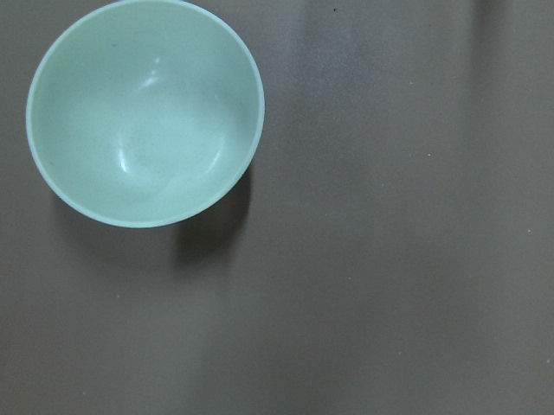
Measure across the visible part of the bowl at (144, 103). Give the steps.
Physical size ≈ 13.3 cm
Edge pixels: (26, 113), (263, 113)
Size in the image = 263 − 26 = 237 px
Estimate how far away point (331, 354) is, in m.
0.26
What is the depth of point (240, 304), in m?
0.26
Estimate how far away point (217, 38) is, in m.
0.24
